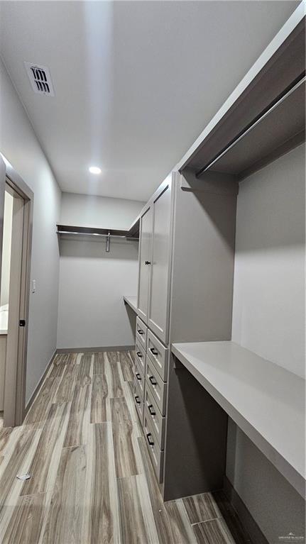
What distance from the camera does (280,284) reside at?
1095 mm

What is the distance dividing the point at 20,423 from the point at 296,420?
85.7 inches

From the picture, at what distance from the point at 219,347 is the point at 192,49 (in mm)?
1670

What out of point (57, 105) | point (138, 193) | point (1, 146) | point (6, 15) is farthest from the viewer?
point (138, 193)

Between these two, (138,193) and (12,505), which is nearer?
(12,505)

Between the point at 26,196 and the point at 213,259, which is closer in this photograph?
the point at 213,259

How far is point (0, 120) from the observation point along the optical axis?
1.35 meters

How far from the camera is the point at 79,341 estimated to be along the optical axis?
364 cm

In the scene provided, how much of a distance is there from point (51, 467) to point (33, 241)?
5.88 feet

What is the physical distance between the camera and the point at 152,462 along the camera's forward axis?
1.57m

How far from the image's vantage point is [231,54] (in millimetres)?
1218

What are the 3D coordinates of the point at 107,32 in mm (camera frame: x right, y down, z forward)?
(-232, -1223, 1131)

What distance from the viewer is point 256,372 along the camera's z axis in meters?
1.02

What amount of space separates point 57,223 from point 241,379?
304 cm

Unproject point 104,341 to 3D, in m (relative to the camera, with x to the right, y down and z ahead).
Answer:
(-0.82, 1.18, 3.75)

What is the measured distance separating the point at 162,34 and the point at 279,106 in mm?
775

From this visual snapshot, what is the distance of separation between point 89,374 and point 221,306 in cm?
229

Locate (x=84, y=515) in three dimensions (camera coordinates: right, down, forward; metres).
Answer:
(-0.38, 1.34, 1.22)

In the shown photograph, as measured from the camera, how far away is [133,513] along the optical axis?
1237 millimetres

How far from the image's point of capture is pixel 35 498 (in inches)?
51.5

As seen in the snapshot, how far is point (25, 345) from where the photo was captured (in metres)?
1.95

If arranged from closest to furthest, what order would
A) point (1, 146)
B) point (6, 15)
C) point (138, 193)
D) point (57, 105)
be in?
point (6, 15)
point (1, 146)
point (57, 105)
point (138, 193)

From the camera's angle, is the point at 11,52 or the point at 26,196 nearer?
the point at 11,52
